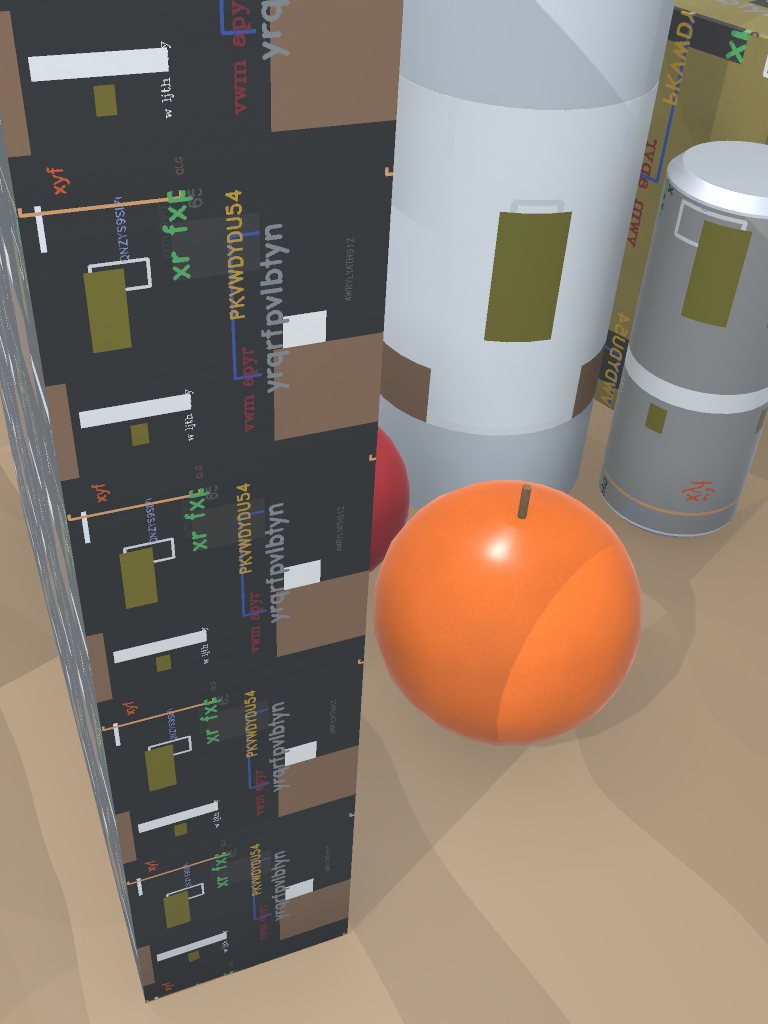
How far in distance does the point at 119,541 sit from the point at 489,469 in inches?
9.41

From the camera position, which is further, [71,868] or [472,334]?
[472,334]

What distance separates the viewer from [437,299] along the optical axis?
1.215ft

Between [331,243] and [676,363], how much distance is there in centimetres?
23.6

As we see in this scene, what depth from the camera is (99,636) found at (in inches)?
7.65

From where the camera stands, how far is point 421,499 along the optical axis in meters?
0.42

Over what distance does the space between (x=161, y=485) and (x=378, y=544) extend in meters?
0.19

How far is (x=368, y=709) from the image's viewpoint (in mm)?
349

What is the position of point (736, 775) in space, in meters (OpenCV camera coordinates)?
(0.105, 0.079, 0.337)

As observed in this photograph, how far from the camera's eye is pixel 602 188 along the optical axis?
0.35 m

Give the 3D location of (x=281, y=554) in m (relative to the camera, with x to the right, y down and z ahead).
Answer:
(-0.018, 0.007, 0.199)

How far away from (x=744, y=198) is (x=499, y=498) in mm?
119

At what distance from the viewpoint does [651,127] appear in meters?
0.41

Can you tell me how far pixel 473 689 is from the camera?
0.30m

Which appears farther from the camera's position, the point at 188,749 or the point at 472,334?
the point at 472,334

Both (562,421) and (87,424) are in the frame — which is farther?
(562,421)

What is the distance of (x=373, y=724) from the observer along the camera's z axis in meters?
0.34
